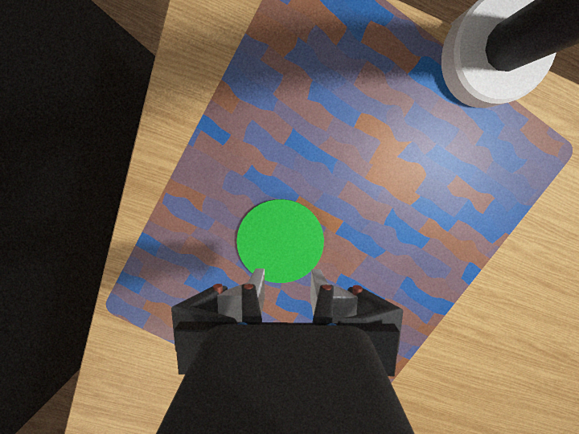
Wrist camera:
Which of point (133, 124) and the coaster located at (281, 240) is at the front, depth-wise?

The coaster located at (281, 240)

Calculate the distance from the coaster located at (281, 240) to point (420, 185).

About 15.2 cm

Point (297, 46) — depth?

About 22.2 cm

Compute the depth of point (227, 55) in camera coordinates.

About 22.2 cm

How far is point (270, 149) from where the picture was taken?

About 23.9 cm

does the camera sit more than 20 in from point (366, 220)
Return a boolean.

False

